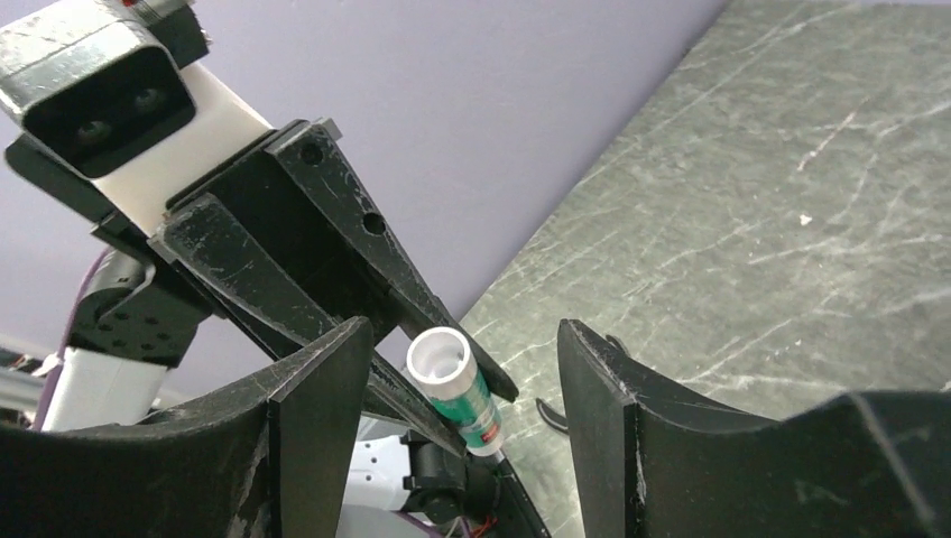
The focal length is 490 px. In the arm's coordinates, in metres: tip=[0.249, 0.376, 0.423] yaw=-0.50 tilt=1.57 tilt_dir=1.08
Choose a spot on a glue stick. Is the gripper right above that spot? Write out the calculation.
Glue stick: pixel (441, 363)
Spot straight below the gripper: (819, 536)
Offset right in the picture ≈ -0.014 m
Offset up in the picture ≈ -0.006 m (as if seen from straight overhead; perspective puts the point's pixel above the landing spot)
Picture right, in the arm's axes = (cos(yaw), sin(yaw)) = (cos(-0.50), sin(-0.50)) = (0.878, -0.479)
Picture up, in the arm's axes = (-sin(yaw), cos(yaw)) = (0.479, 0.878)
Move = offset right * picture right + offset up * picture up = -0.014 * (0.878, -0.479) + (-0.006) * (0.479, 0.878) = (-0.015, 0.001) m
Goal = tip + move = (0.249, 0.376) + (-0.015, 0.001) = (0.234, 0.377) m
Length of the move = sqrt((-0.015)^2 + 0.001^2) = 0.015 m
Lined up (within 0.02 m)? 0.015 < 0.02, so yes
